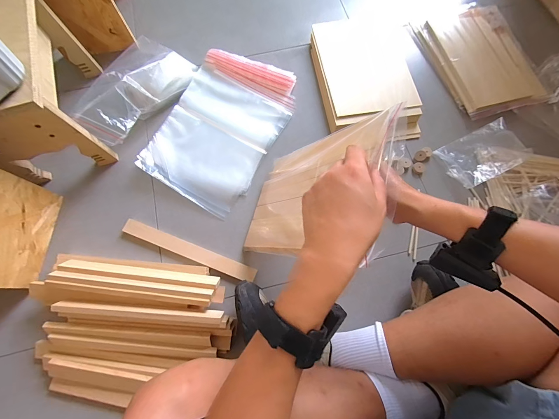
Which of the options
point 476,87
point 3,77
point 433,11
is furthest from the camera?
point 433,11

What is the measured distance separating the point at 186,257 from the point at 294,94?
0.47 m

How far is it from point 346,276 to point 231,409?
0.15 meters

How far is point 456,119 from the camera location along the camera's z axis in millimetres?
668

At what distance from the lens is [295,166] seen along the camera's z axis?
0.53 metres

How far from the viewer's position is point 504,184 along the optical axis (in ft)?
1.93

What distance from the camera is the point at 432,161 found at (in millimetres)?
621

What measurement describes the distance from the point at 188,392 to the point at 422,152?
638 millimetres

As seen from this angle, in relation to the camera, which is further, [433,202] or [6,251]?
[6,251]

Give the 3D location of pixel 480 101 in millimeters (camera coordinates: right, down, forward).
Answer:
(494, -266, 648)

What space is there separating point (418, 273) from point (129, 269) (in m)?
0.54

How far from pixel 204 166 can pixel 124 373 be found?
432mm

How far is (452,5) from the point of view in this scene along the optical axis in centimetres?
77.0

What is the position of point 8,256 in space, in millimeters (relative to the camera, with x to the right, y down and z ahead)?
(-497, 86, 481)

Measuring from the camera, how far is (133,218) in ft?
1.88

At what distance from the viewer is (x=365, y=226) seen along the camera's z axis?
0.25 meters

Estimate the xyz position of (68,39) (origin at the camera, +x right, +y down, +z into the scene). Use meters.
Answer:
(-0.483, -0.390, 0.599)

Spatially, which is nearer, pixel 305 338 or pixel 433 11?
pixel 305 338

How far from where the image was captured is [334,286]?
23.2 centimetres

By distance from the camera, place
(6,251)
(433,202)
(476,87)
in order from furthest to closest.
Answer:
1. (476,87)
2. (6,251)
3. (433,202)

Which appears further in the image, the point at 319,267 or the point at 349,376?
the point at 349,376

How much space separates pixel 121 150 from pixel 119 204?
0.449ft

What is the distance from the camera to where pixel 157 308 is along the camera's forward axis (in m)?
0.48
